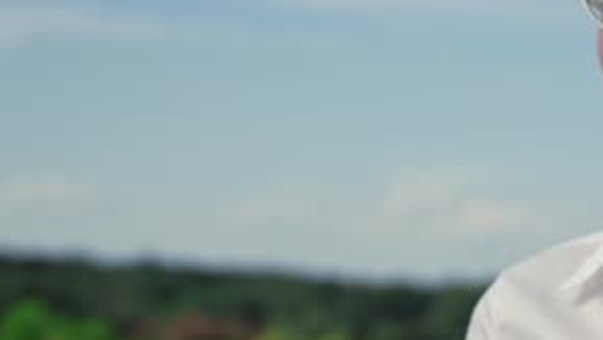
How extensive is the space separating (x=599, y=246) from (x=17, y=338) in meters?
6.35

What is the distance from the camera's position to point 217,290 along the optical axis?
840cm

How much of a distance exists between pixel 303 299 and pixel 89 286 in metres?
1.24

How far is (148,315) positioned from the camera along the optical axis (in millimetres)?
8202

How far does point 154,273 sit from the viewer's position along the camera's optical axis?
8.53 meters

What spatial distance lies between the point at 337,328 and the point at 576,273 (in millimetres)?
5814

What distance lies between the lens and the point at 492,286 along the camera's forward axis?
2195 mm

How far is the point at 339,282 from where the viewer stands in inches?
325

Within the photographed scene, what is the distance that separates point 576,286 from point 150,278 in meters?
6.59

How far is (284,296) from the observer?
27.2 feet

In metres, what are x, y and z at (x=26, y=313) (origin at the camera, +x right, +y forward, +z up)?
(-1.48, 8.21, -0.78)

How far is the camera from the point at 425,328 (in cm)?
806

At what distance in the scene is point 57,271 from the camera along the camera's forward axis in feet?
28.0

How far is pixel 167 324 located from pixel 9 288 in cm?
102

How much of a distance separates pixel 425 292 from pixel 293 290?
2.49 feet

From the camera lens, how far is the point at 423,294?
8.13 m

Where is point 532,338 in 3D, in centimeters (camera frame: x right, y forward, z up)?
(32, 208, -24)

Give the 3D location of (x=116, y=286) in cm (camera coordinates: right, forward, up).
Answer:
(-104, 852, -66)
